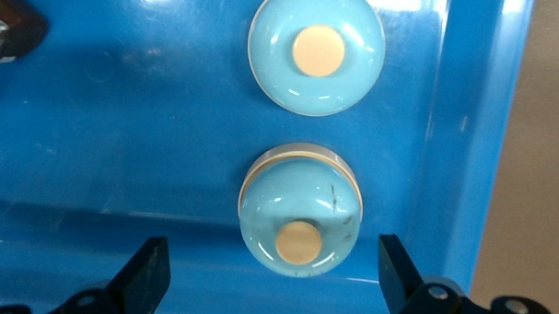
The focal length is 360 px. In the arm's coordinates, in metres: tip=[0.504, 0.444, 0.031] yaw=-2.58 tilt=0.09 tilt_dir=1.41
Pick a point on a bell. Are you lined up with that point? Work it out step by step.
Bell: pixel (299, 219)
Spot straight below the gripper: (273, 241)
Offset right in the picture ≈ 0.014 m
Offset up in the picture ≈ 0.014 m
Picture right, in the arm's axes = (cos(yaw), sin(yaw)) = (cos(-2.58), sin(-2.58)) = (-0.846, -0.533)
Picture up, in the arm's axes = (-sin(yaw), cos(yaw)) = (0.533, -0.846)
Move = offset right × picture right + offset up × picture up = 0.014 × (-0.846, -0.533) + 0.014 × (0.533, -0.846) = (-0.004, -0.019) m
New position = tip + move = (0.504, 0.444) + (-0.004, -0.019) = (0.500, 0.425) m
Distance to move = √((-0.004)² + (-0.019)²) = 0.019 m
Lined up (within 0.02 m)? 0.019 < 0.02, so yes
